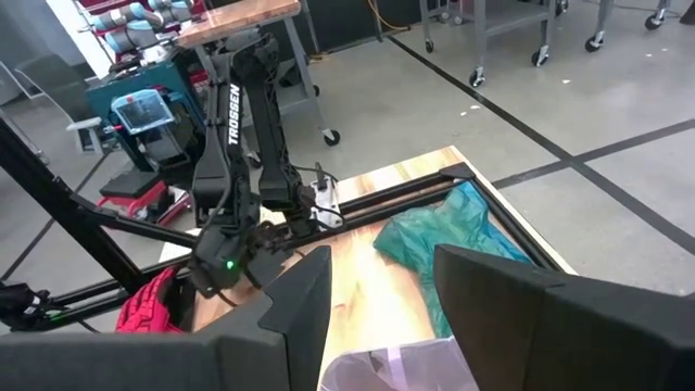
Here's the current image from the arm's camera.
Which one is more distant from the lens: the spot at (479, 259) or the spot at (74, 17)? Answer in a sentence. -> The more distant is the spot at (74, 17).
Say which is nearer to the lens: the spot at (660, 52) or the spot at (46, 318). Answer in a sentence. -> The spot at (46, 318) is the nearer one.
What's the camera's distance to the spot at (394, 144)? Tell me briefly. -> 8.1 ft or so.
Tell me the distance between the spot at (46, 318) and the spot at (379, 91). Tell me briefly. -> Roughly 9.7 ft in a straight line.
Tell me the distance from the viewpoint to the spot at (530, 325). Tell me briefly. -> 0.2 ft, roughly.
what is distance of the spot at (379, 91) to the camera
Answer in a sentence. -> I'd estimate 10.7 ft.
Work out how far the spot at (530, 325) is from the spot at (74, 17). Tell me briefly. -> About 15.3 ft.
